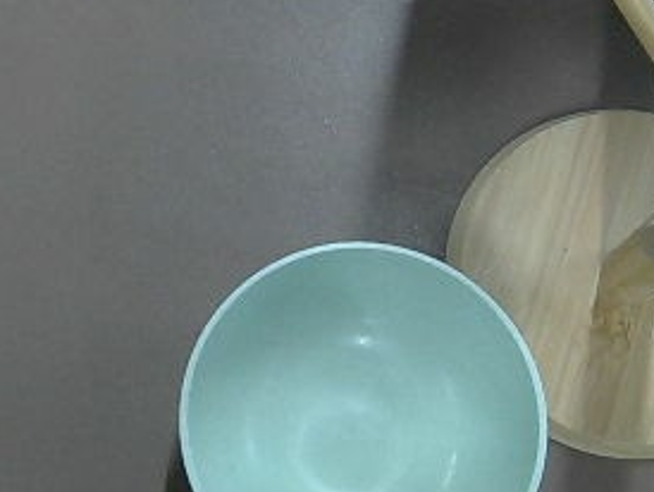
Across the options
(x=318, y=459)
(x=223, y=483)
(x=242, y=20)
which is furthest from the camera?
(x=242, y=20)

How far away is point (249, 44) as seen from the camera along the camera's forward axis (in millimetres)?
506

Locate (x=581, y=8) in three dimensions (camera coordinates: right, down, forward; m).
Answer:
(0.116, -0.109, 0.521)

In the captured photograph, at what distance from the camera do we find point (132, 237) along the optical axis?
47.7cm

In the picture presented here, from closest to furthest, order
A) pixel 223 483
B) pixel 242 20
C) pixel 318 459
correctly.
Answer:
1. pixel 223 483
2. pixel 318 459
3. pixel 242 20

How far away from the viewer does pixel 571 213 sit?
1.575ft

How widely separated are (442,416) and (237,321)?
0.306ft

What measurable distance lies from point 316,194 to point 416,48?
0.084 m

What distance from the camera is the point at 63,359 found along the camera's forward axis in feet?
1.510

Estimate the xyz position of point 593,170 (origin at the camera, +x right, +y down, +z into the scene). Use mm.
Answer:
(114, -32, 486)

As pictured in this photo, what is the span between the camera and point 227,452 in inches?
16.67

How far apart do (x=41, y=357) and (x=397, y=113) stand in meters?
0.190

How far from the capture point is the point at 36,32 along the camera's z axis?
0.502 m

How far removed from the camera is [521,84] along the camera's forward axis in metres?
0.508

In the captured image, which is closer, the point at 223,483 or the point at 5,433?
the point at 223,483

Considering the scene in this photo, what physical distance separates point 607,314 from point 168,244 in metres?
0.188

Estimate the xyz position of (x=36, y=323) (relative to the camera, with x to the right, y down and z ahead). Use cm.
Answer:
(-12.4, 3.3, 46.4)

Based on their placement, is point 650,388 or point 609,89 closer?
point 650,388

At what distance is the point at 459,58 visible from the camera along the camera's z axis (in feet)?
1.672

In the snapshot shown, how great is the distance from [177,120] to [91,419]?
13.8 centimetres

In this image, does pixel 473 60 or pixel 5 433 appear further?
pixel 473 60

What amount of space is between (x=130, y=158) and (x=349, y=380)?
140 millimetres

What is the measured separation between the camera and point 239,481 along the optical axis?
422mm
